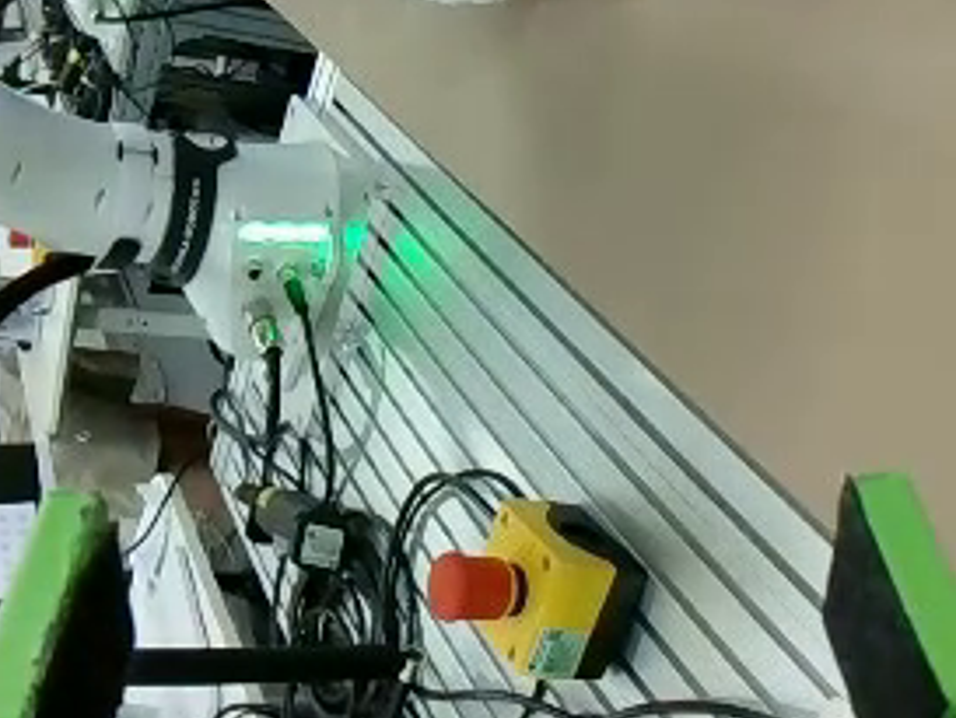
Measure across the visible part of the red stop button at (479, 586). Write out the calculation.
Actual size ≈ 5.2 cm
Edge pixels: (428, 586), (527, 586)
Size in pixels = 527 - 428 = 99 px
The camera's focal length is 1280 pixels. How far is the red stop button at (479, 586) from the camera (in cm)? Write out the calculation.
Distance = focal length · actual size / size in pixels = 1280 · 5.2 / 99 = 67.2 cm
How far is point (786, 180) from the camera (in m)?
0.400
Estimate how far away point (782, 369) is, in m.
0.389
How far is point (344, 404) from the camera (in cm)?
104.0
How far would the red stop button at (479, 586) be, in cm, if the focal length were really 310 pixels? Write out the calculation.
Distance = focal length · actual size / size in pixels = 310 · 5.2 / 99 = 16.3 cm
